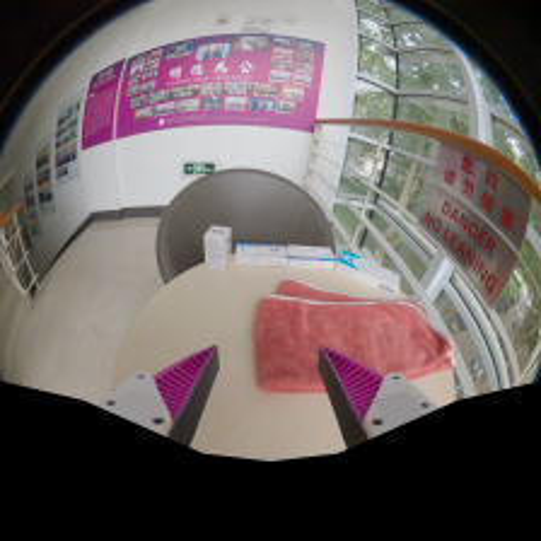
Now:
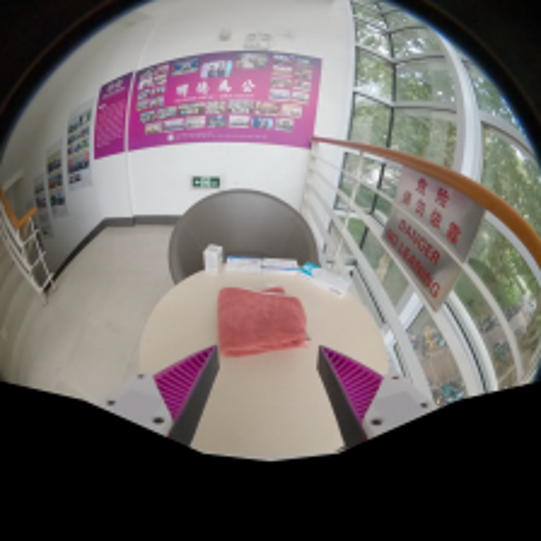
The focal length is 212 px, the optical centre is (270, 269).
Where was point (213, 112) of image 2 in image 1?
[208, 94]
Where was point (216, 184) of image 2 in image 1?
[210, 170]
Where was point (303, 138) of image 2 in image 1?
[305, 121]
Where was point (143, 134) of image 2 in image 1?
[133, 120]
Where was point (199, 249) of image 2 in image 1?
[195, 236]
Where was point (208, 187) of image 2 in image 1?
[202, 173]
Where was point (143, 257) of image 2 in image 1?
[131, 251]
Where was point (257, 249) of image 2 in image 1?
[262, 238]
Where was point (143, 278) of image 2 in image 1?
[131, 275]
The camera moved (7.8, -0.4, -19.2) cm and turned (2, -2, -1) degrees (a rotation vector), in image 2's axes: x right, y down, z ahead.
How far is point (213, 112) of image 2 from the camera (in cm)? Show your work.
Same point in image 1: (208, 94)
Lens distortion: too large to triangulate
Depth by eye ≈ 168.4 cm
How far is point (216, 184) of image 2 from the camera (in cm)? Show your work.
Same point in image 1: (210, 170)
Lens distortion: too large to triangulate
Depth by eye ≈ 223.6 cm
